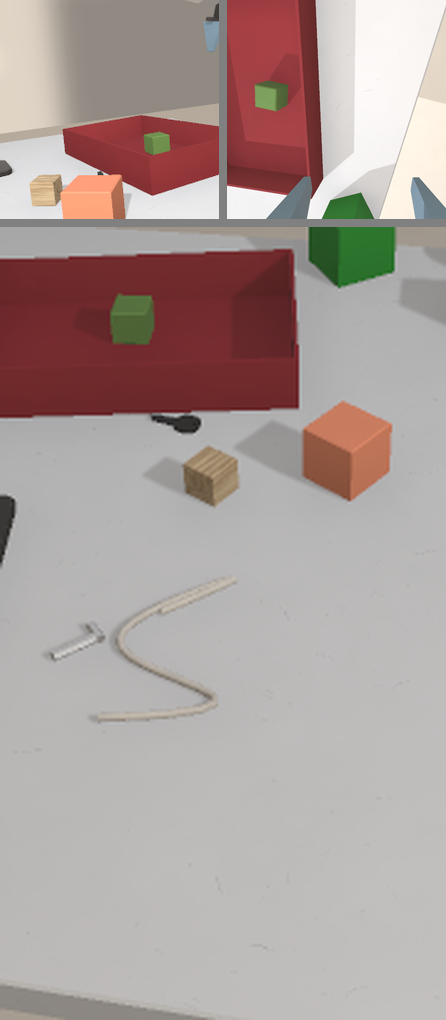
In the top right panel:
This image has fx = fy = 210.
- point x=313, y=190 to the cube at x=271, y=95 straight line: 14 cm
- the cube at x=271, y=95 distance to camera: 27 cm
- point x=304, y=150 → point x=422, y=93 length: 69 cm
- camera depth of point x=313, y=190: 30 cm
